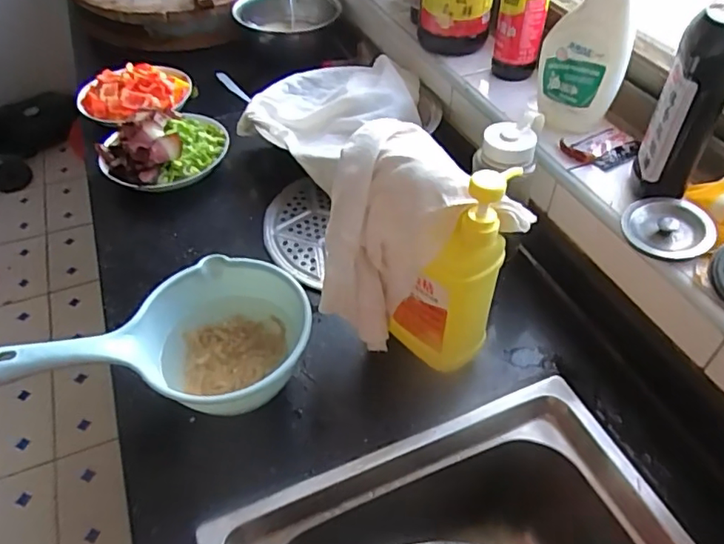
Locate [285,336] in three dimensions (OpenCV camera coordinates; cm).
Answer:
(-8.5, 7.1, 61.2)

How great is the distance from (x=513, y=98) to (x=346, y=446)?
558 mm

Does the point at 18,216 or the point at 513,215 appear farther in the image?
the point at 18,216

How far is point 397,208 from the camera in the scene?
0.507 metres

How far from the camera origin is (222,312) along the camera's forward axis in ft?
2.040

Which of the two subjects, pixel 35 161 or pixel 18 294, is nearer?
pixel 18 294

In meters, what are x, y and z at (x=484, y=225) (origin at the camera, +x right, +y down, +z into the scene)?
(0.101, -0.038, 0.462)

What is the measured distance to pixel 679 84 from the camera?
1.730 feet

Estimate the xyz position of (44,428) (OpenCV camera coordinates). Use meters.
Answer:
(-0.850, 0.417, 1.479)

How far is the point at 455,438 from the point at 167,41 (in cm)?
102.7

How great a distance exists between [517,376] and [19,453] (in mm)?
1381

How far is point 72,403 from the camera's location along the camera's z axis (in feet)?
4.979

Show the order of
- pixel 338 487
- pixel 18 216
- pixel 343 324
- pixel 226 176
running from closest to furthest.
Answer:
pixel 338 487, pixel 343 324, pixel 226 176, pixel 18 216

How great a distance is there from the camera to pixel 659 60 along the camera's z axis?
26.57 inches

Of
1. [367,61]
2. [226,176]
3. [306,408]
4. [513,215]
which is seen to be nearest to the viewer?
[513,215]

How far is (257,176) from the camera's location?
0.901 m

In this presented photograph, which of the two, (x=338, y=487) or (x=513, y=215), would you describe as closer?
(x=513, y=215)

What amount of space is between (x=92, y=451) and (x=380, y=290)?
1.192m

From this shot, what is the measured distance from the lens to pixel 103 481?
1380 mm

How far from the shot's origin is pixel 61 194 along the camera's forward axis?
2.159m

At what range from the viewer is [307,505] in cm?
52.2

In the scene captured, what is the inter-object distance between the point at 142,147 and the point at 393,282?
0.474 m

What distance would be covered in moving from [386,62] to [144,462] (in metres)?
0.718
